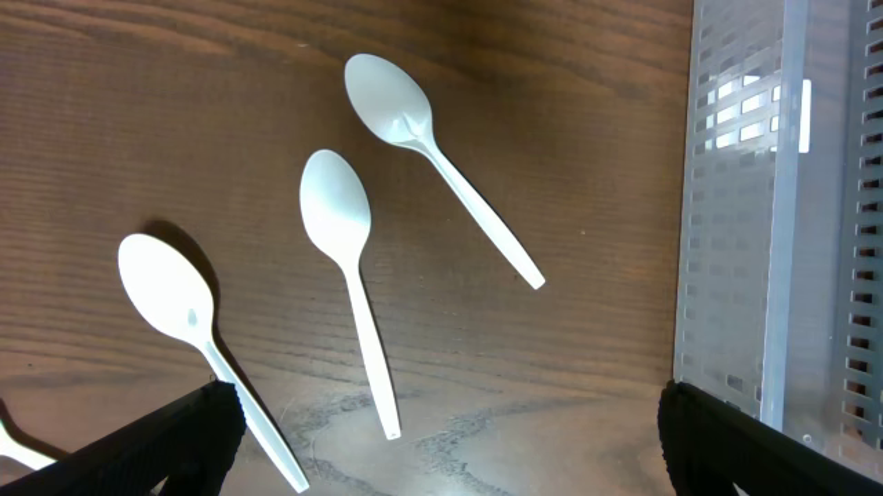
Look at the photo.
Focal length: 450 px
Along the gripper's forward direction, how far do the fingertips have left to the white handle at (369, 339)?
approximately 0.136 m

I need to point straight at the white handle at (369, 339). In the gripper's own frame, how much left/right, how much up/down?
left by 0.043 m; down by 0.087 m

